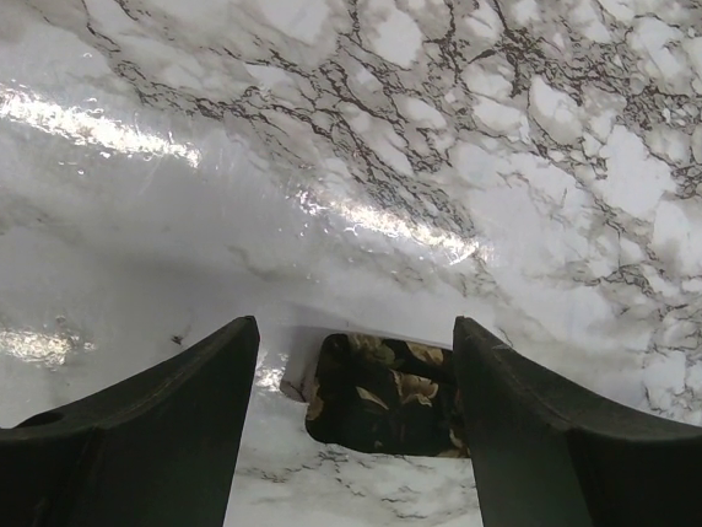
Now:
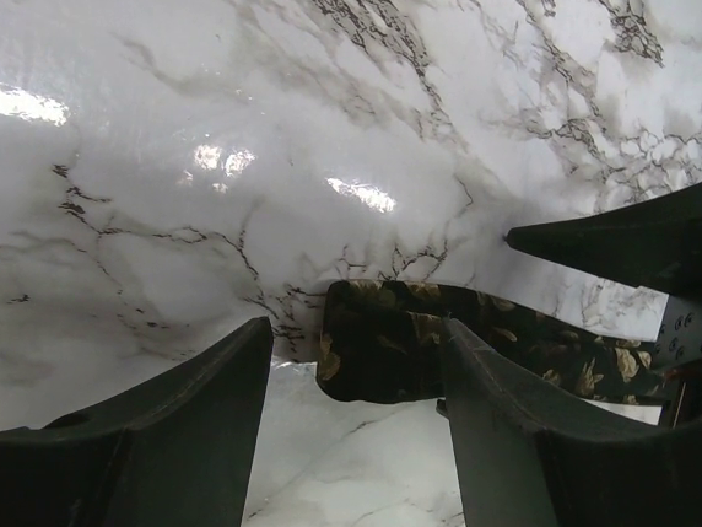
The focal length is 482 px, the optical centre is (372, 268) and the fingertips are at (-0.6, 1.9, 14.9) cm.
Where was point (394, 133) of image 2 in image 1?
[440, 294]
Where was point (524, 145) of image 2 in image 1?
[570, 293]
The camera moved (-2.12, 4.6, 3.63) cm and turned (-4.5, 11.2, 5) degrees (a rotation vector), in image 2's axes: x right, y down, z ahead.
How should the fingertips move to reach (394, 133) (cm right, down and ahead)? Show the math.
In image 1: (440, 294)
Lens distortion: small
With the camera's turn undone = (440, 294) rotated by (4.5, -11.2, -5) degrees = (346, 254)
Disparity in y = 254 - 133 = 121 px
Pixels from centre = 254 - 268 = -14 px
Depth = (focal length × move down - pixels from centre × move ahead) / disparity = (482 × 4.6 - (-14) × 3.63) / 121 = (2217.2 - (-50.82)) / 121 = 2268.02 / 121 = 18.7 cm
Right of the camera = (x - centre x) × depth / focal length = (394 - 372) × 18.7 / 482 = 0.9 cm
Down from the camera = (y - centre y) × depth / focal length = (133 - 268) × 18.7 / 482 = -5.2 cm
From the fingertips = (right, down, depth) - fingertips = (0.9, -5.2, 18.7) - (-0.6, 1.9, 14.9) = (1.5, -7.1, 3.8) cm
Would the fingertips close on that exact spot? no
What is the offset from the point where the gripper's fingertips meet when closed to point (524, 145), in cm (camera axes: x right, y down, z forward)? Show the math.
In image 1: (570, 293)
Lens distortion: small
With the camera's turn undone = (570, 293) rotated by (4.5, -11.2, -5) degrees = (467, 242)
Disparity in y = 242 - 145 = 97 px
Pixels from centre = 242 - 268 = -26 px
Depth = (focal length × move down - pixels from centre × move ahead) / disparity = (482 × 4.6 - (-26) × 3.63) / 97 = (2217.2 - (-94.38)) / 97 = 2311.58 / 97 = 23.8 cm
Right of the camera = (x - centre x) × depth / focal length = (524 - 372) × 23.8 / 482 = 7.5 cm
Down from the camera = (y - centre y) × depth / focal length = (145 - 268) × 23.8 / 482 = -6.1 cm
From the fingertips = (right, down, depth) - fingertips = (7.5, -6.1, 23.8) - (-0.6, 1.9, 14.9) = (8.1, -8.0, 8.9) cm
Would the fingertips close on that exact spot? no
